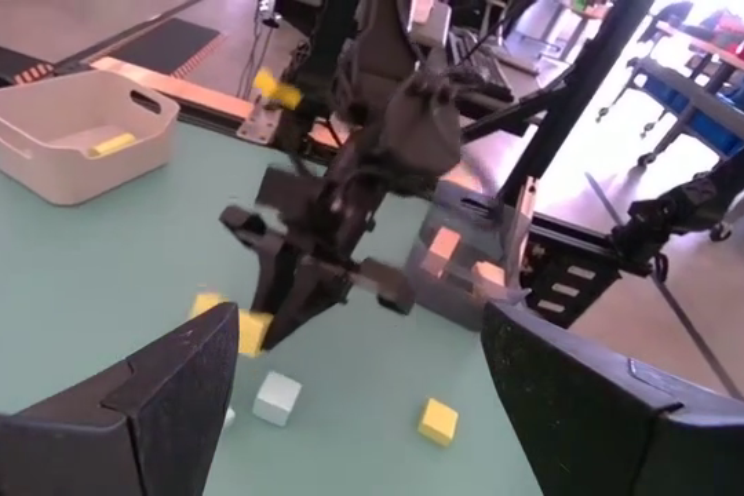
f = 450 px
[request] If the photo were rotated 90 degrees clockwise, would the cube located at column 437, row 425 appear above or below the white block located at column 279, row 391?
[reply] below
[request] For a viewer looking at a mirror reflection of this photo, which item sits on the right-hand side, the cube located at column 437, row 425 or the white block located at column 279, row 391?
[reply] the white block
